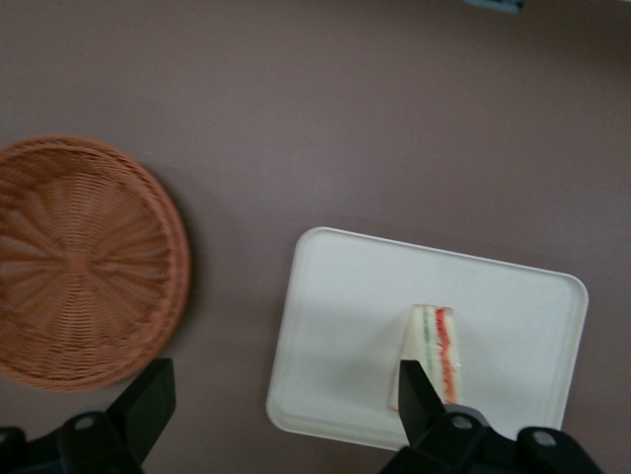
the cream tray @ <355, 296> camera range:
49 cm.
measured depth of the sandwich @ <434, 355>:
44 cm.
the sandwich @ <434, 355> to the reddish-brown woven basket @ <79, 262> straight line:
44 cm.
nearer item, point <42, 263> vs point <69, 442>:
Point <69, 442>.
camera-to-reddish-brown woven basket @ <79, 262> distance:
47 cm.
